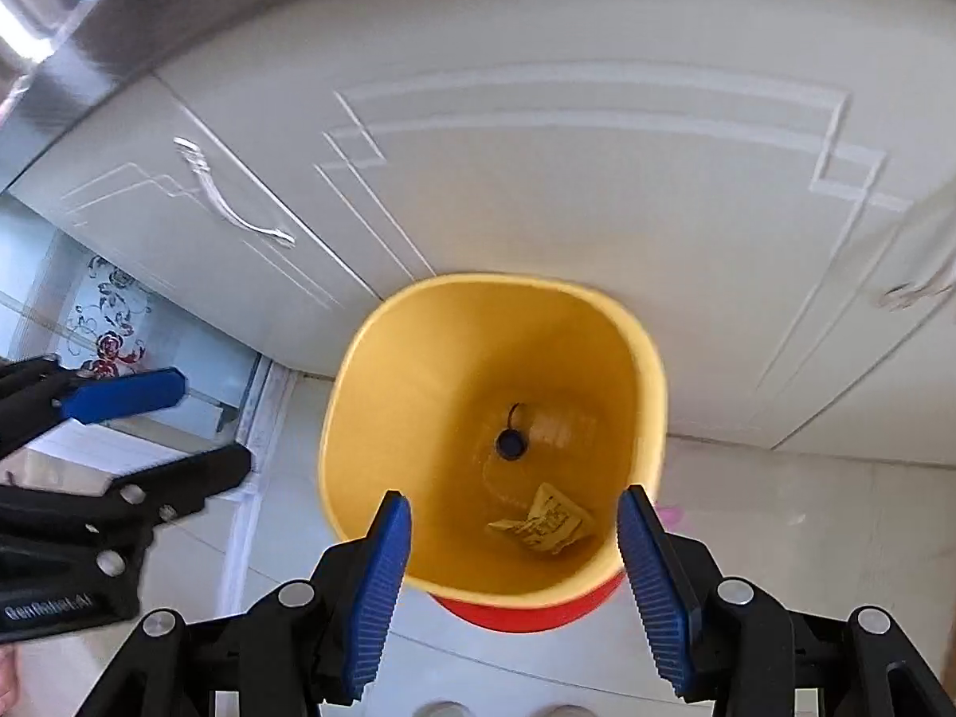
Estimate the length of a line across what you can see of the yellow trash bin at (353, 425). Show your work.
True span ≈ 21.6 cm
Edge pixels: (438, 601), (551, 281)
Span in pixels = √((551 − 438)² + (601 − 281)²) = 339 px
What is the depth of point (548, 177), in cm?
22.3
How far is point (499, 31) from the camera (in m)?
0.142
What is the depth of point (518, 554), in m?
0.447
